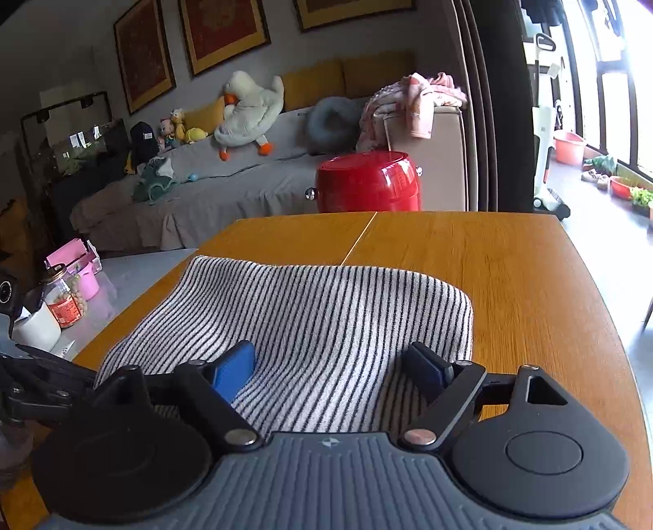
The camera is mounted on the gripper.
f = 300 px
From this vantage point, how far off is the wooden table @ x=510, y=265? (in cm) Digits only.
26.2

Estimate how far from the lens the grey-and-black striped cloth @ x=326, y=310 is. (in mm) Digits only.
138

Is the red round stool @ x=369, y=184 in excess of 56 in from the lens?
No

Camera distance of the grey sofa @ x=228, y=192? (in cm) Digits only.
121.7

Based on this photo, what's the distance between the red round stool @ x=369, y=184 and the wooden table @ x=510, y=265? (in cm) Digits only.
41.3

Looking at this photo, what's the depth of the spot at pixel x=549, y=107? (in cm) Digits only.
113.4

